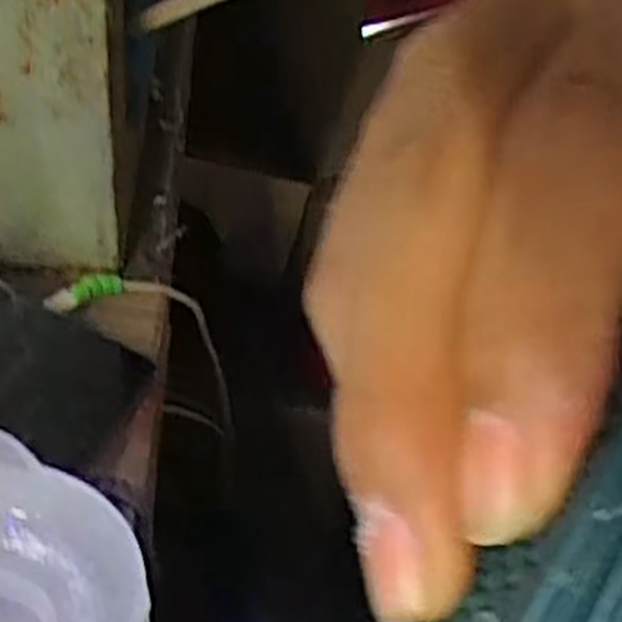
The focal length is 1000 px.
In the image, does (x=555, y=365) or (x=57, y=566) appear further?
(x=57, y=566)

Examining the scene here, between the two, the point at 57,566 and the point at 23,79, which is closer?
the point at 57,566

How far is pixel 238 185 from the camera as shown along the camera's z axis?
0.926 m

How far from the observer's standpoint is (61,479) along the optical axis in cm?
33.5

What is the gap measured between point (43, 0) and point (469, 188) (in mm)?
296

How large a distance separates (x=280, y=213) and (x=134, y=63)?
48.9 cm

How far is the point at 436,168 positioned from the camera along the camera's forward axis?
12.7 cm

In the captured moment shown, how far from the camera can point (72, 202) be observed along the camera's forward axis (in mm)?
454

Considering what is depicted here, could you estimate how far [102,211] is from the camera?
18.11 inches

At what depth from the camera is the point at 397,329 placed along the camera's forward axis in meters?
0.124

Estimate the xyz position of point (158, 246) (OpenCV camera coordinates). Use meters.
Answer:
(-0.079, -0.033, 0.514)

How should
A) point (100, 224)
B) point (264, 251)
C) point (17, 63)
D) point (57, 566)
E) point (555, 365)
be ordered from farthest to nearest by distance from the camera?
point (264, 251) > point (100, 224) > point (17, 63) > point (57, 566) > point (555, 365)

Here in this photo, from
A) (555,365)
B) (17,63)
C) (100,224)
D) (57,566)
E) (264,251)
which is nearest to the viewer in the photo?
(555,365)

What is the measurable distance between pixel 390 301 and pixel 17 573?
255 mm

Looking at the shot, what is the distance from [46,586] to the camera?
1.101 feet

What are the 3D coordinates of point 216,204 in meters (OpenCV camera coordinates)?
(-0.086, -0.097, 0.910)

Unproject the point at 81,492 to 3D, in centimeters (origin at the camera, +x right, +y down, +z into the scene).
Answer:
(-7.6, 6.0, 33.5)

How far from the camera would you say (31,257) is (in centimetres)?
47.3

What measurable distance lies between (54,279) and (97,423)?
100 millimetres

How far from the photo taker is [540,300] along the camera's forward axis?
114 mm

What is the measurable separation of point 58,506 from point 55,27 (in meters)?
0.183

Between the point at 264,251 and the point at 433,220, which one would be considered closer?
the point at 433,220

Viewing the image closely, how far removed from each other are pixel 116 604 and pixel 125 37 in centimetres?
24.4
